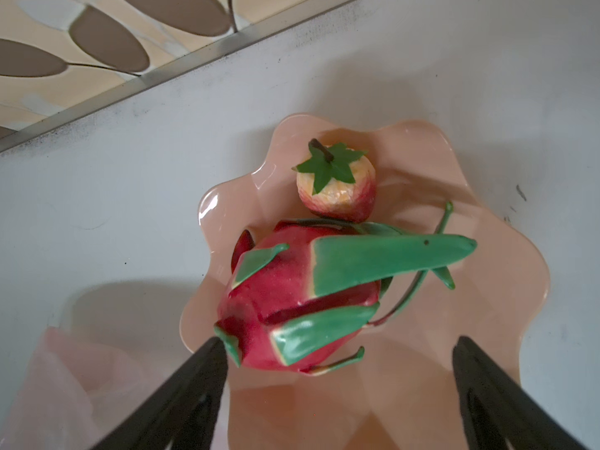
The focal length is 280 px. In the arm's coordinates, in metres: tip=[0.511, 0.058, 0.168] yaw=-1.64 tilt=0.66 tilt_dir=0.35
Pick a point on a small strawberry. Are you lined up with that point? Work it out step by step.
Small strawberry: at (336, 189)
Spot straight below the gripper: (370, 306)
Error right in the picture ~ -0.022 m
Error up in the picture ~ 0.064 m
Picture right, in the arm's axes = (cos(yaw), sin(yaw)) = (cos(-1.64), sin(-1.64)) = (-0.069, -0.998)
Picture up, in the arm's axes = (-sin(yaw), cos(yaw)) = (0.998, -0.069)
Move = error right * picture right + error up * picture up = -0.022 * (-0.069, -0.998) + 0.064 * (0.998, -0.069) = (0.065, 0.018) m
Goal = tip + move = (0.511, 0.058) + (0.065, 0.018) = (0.576, 0.076) m
Distance to move = sqrt(0.065**2 + 0.018**2) = 0.067 m
Lined up (within 0.02 m)? 0.067 >= 0.02, so no
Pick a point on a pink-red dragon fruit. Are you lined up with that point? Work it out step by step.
Pink-red dragon fruit: at (297, 297)
Spot straight below the gripper: (370, 306)
Error right in the picture ~ -0.039 m
Error up in the picture ~ 0.004 m
Picture right, in the arm's axes = (cos(yaw), sin(yaw)) = (cos(-1.64), sin(-1.64)) = (-0.069, -0.998)
Picture up, in the arm's axes = (-sin(yaw), cos(yaw)) = (0.998, -0.069)
Move = error right * picture right + error up * picture up = -0.039 * (-0.069, -0.998) + 0.004 * (0.998, -0.069) = (0.007, 0.039) m
Goal = tip + move = (0.511, 0.058) + (0.007, 0.039) = (0.518, 0.097) m
Distance to move = sqrt(0.007**2 + 0.039**2) = 0.040 m
Lined up (within 0.02 m)? 0.040 >= 0.02, so no
